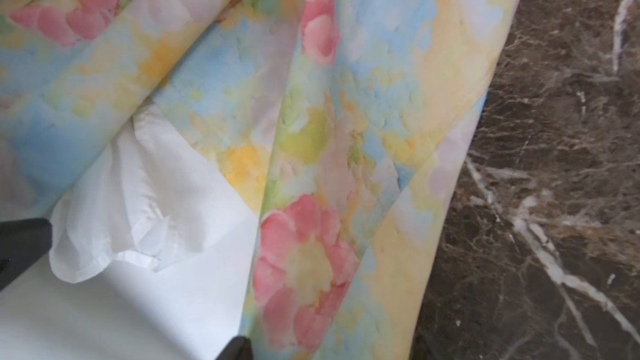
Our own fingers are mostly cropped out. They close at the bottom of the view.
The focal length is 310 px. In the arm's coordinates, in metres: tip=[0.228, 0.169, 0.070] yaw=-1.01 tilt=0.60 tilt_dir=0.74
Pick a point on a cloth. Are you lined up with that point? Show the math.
Cloth: pixel (60, 4)
Spot straight below the gripper: (345, 299)
Offset right in the picture ≈ -0.125 m
Offset up in the picture ≈ 0.128 m
Picture right, in the arm's axes = (cos(yaw), sin(yaw)) = (cos(-1.01), sin(-1.01)) = (0.532, -0.847)
Picture up, in the arm's axes = (-sin(yaw), cos(yaw)) = (0.847, 0.532)
Move = offset right · picture right + offset up · picture up = -0.125 · (0.532, -0.847) + 0.128 · (0.847, 0.532) = (0.042, 0.174) m
New position = tip + move = (0.228, 0.169) + (0.042, 0.174) = (0.270, 0.343) m
Length of the move = √(0.042² + 0.174²) = 0.179 m
Lined up (within 0.02 m)? 0.179 ≥ 0.02, so no
